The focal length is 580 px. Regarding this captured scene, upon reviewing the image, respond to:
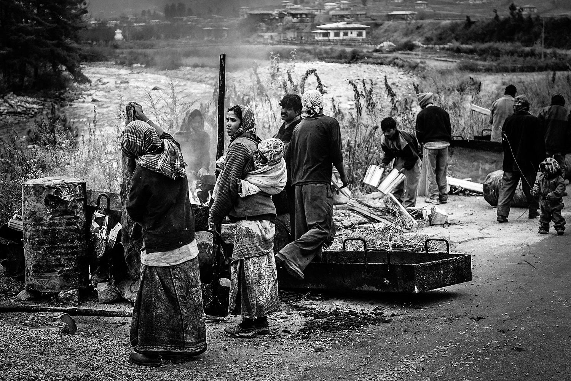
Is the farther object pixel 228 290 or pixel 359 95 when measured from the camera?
pixel 359 95

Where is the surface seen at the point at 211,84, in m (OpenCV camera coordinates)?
(-1.71, -2.47, 13.52)

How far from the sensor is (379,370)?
14.7 ft

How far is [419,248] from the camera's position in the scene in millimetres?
7453

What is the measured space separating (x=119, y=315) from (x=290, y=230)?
6.89ft

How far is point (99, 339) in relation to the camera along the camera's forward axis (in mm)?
5062

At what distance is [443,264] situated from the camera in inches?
231

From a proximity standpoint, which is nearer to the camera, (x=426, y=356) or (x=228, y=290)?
(x=426, y=356)

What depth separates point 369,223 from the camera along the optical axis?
9.48m

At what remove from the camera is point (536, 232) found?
8734mm

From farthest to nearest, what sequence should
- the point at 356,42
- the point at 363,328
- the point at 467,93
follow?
the point at 356,42, the point at 467,93, the point at 363,328

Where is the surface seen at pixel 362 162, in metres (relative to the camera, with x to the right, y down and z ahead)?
(1.62, -0.59, 12.17)

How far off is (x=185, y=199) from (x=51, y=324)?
6.33 feet

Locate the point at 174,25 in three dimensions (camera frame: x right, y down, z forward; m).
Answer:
(-2.86, -4.23, 14.96)

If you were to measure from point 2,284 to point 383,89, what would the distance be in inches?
625

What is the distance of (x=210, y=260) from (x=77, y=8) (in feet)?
27.1

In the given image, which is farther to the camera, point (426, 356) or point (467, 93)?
point (467, 93)

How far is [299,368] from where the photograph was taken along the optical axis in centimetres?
459

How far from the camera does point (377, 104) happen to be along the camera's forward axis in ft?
59.0

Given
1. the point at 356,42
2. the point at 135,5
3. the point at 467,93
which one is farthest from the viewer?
the point at 356,42

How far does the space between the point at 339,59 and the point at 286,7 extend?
9.27 feet

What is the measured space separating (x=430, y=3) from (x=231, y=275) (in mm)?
24625

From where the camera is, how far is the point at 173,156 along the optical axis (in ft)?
14.6
